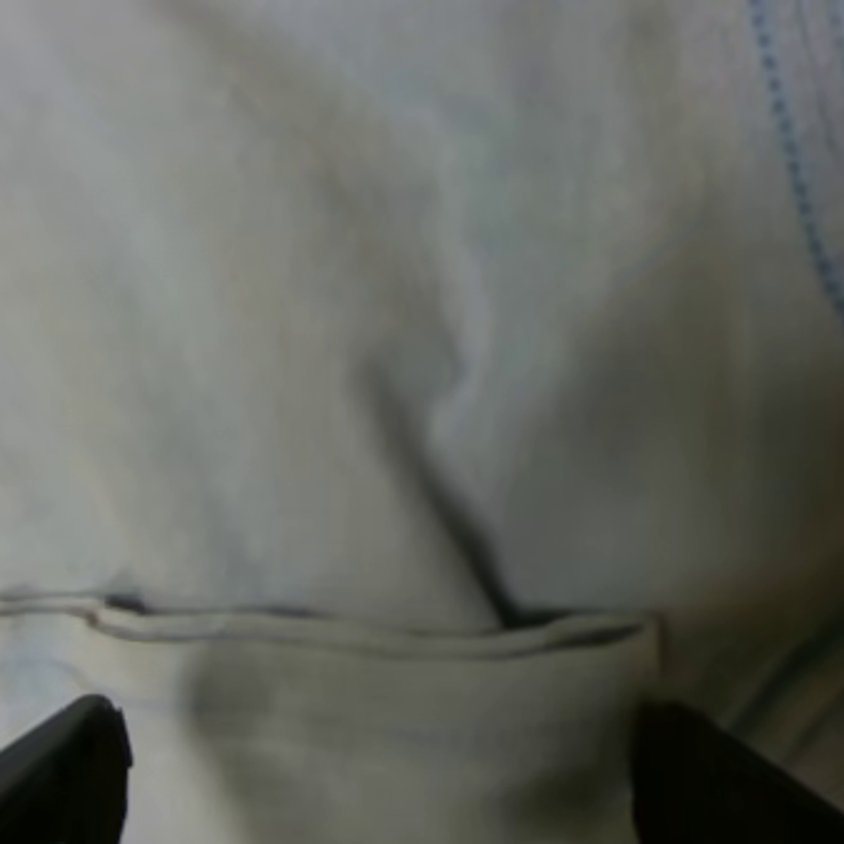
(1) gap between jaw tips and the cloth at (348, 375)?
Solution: Looks like 52 millimetres.
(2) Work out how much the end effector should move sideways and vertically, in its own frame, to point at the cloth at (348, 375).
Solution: Shift 4 millimetres left and 31 millimetres up.
